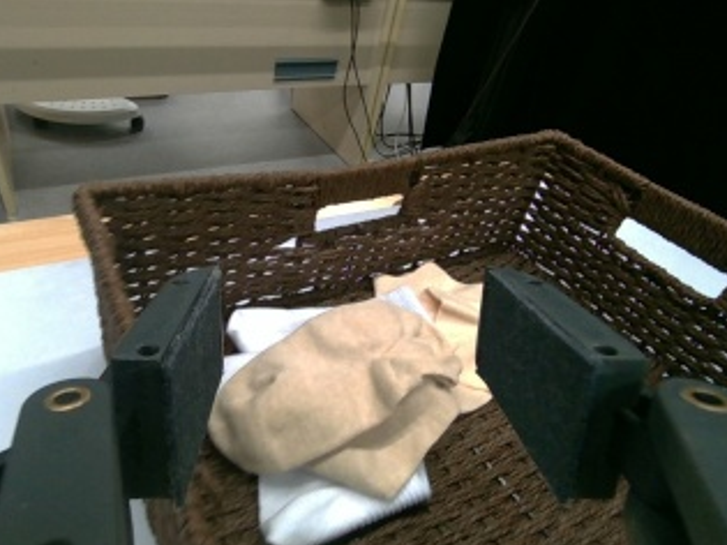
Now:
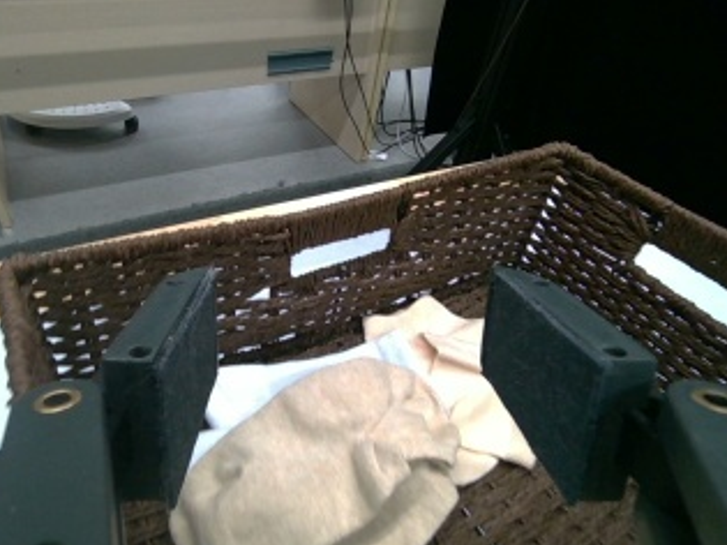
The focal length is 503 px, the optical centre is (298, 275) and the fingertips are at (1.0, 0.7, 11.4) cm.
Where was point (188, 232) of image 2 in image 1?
[233, 176]
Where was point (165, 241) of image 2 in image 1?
[214, 182]
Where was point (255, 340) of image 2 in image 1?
[278, 289]
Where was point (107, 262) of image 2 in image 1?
[164, 196]
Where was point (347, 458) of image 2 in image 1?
[366, 372]
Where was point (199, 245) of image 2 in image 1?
[241, 190]
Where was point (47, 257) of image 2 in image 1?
[117, 184]
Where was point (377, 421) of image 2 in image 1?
[391, 345]
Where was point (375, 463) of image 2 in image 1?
[391, 372]
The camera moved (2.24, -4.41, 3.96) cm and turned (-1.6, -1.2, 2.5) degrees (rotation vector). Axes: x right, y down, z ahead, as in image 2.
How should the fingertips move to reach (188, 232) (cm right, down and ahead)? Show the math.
Match in image 1: (233, 176)
Lens distortion: small
With the camera's turn undone = (233, 176) rotated by (1.6, 1.2, -2.5) degrees = (239, 164)
Parallax in y = 164 - 232 = -68 px
Pixels from centre = 164 - 275 = -111 px
Depth = (focal length × move down - pixels from centre × move ahead) / parallax = (503 × (-4.41) - (-111) × 3.96) / (-68) = (-2218.23 - (-439.56)) / (-68) = -1778.67 / (-68) = 26.2 cm
Right of the camera = (x - centre x) × depth / focal length = (188 - 298) × 26.2 / 503 = -5.7 cm
Down from the camera = (y - centre y) × depth / focal length = (232 - 275) × 26.2 / 503 = -2.2 cm
Offset = (right, down, depth) - fingertips = (-5.7, -2.2, 26.2) - (1.0, 0.7, 11.4) = (-6.7, -2.9, 14.8) cm
Would the fingertips close on that exact spot? no
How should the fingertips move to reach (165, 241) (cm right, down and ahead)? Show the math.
Match in image 1: (214, 182)
Lens distortion: small
With the camera's turn undone = (214, 182) rotated by (1.6, 1.2, -2.5) degrees = (220, 171)
Parallax in y = 171 - 241 = -70 px
Pixels from centre = 171 - 275 = -104 px
Depth = (focal length × move down - pixels from centre × move ahead) / parallax = (503 × (-4.41) - (-104) × 3.96) / (-70) = (-2218.23 - (-411.84)) / (-70) = -1806.39 / (-70) = 25.8 cm
Right of the camera = (x - centre x) × depth / focal length = (165 - 298) × 25.8 / 503 = -6.8 cm
Down from the camera = (y - centre y) × depth / focal length = (241 - 275) × 25.8 / 503 = -1.7 cm
Offset = (right, down, depth) - fingertips = (-6.8, -1.7, 25.8) - (1.0, 0.7, 11.4) = (-7.8, -2.4, 14.4) cm
Would the fingertips close on that exact spot? no
